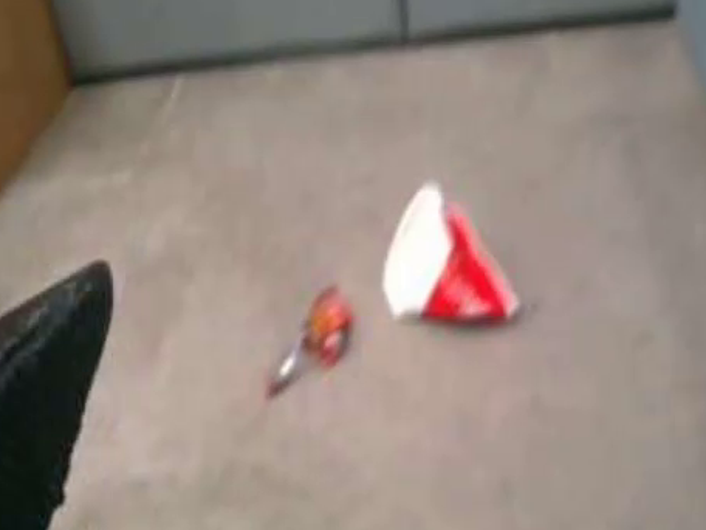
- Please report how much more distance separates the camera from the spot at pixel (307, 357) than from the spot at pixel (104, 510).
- Roughly 3.7 inches.
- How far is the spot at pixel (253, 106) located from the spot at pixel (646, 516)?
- About 29.8 inches, straight-line.
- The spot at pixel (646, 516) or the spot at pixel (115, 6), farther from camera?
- The spot at pixel (115, 6).
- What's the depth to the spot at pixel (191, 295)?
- I'd say 32.2 inches.
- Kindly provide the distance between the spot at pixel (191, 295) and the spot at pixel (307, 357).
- Around 6.7 inches, point to point.
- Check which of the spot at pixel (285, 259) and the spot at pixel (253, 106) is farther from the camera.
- The more distant is the spot at pixel (253, 106).
